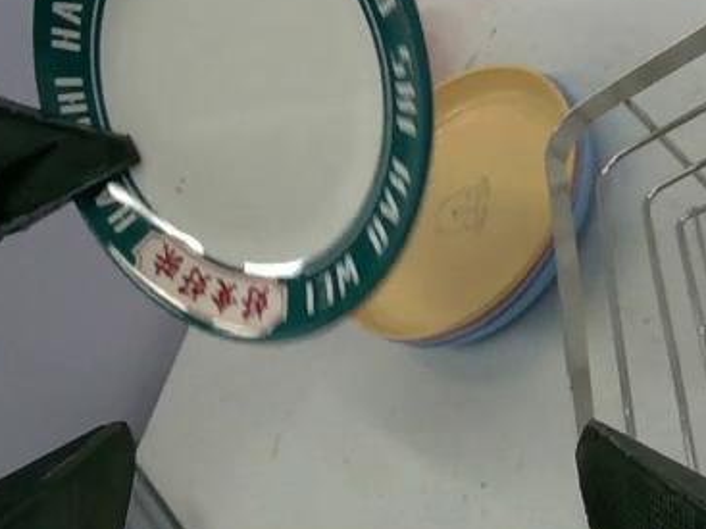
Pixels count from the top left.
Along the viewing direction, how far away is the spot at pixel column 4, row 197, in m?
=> Depth: 0.344 m.
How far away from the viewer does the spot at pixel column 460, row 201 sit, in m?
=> 0.514 m or so.
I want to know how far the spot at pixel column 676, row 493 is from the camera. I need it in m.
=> Roughly 0.098 m.
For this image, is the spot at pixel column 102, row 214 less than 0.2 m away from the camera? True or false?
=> false
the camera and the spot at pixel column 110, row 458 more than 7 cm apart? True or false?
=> true
